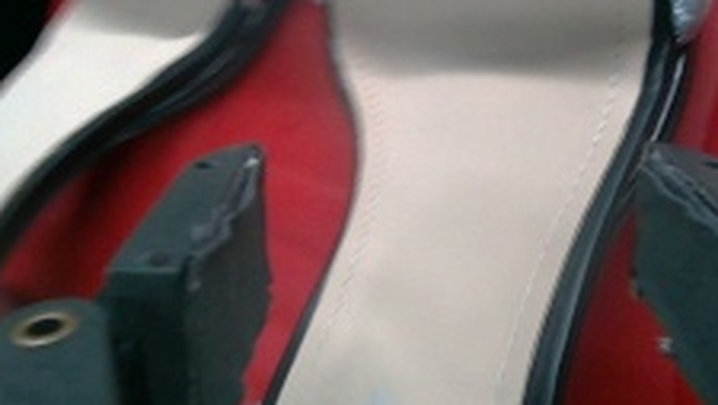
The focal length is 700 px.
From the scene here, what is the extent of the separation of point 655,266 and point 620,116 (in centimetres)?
4.7

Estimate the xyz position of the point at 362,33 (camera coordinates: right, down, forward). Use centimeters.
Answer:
(0.1, -4.1, 16.7)

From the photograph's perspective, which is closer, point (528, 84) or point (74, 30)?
point (528, 84)

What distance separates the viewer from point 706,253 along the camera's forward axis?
79mm

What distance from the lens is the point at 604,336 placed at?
138mm

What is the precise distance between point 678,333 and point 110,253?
18.1 cm

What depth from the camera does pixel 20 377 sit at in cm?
6.3

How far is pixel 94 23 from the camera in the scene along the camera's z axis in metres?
0.225

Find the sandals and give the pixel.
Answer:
[467,234]

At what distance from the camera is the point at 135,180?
223 mm

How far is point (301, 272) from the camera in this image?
175 millimetres

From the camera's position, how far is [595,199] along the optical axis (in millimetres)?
127

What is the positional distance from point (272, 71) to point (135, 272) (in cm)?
13.6

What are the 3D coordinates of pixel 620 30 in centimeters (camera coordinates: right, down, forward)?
(5.2, -3.4, 13.4)

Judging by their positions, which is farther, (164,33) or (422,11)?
(164,33)

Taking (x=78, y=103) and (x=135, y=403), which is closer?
(x=135, y=403)

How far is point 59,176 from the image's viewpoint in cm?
20.2

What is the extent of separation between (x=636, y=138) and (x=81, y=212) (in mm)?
181
